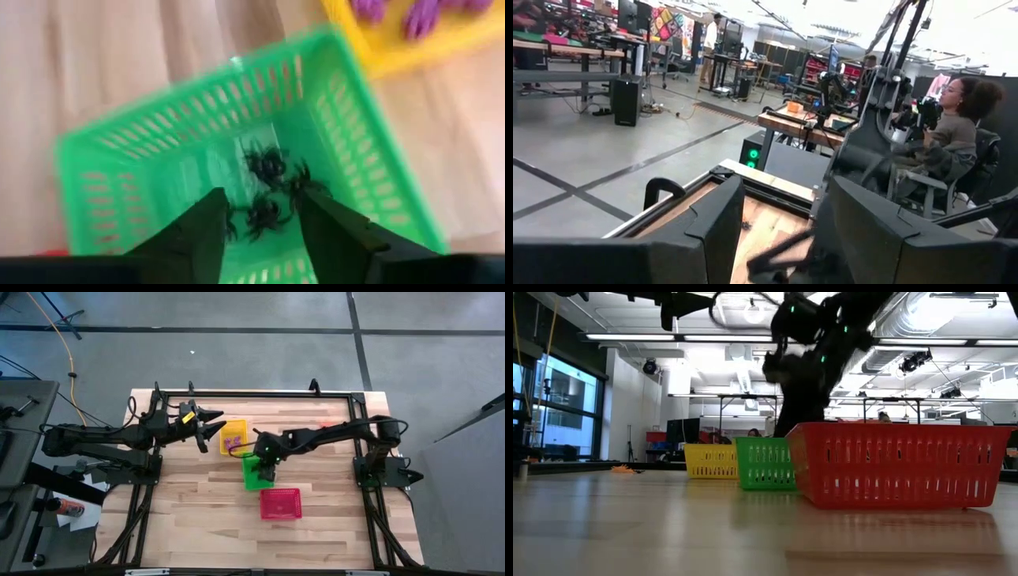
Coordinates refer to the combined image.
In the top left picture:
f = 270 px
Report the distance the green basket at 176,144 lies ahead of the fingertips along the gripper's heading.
7.1 centimetres

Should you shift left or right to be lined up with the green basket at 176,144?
Left

